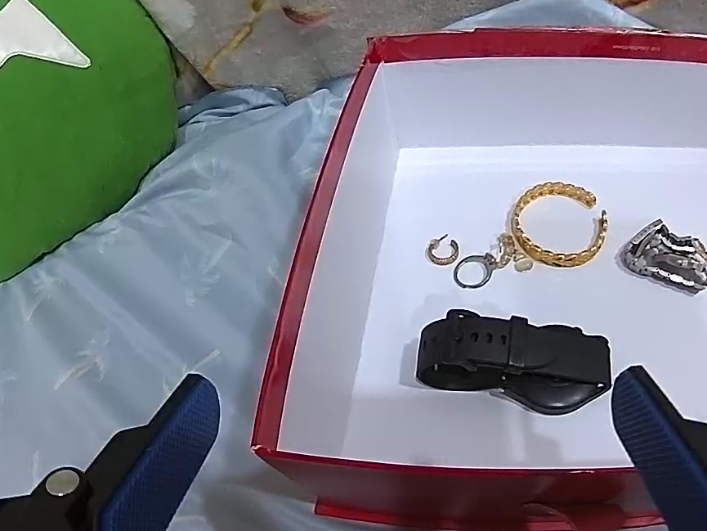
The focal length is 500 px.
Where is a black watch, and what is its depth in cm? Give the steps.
Location: (512, 356)
Edges: (509, 398), (523, 318)
Span in the image = sqrt((523 - 509)^2 + (398 - 318)^2) = 81 px
True span ≈ 3.9 cm
Distance from the camera = focal length * true span / span in the image = 500 * 3.9 / 81 = 24.1 cm
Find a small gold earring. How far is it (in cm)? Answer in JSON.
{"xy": [441, 252], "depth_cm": 29.6}
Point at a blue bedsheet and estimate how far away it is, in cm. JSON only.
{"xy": [83, 352], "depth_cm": 26.9}
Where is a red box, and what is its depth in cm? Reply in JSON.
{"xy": [313, 221], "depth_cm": 19.9}
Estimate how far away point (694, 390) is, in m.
0.217
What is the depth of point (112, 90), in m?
0.351
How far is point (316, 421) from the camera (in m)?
0.195
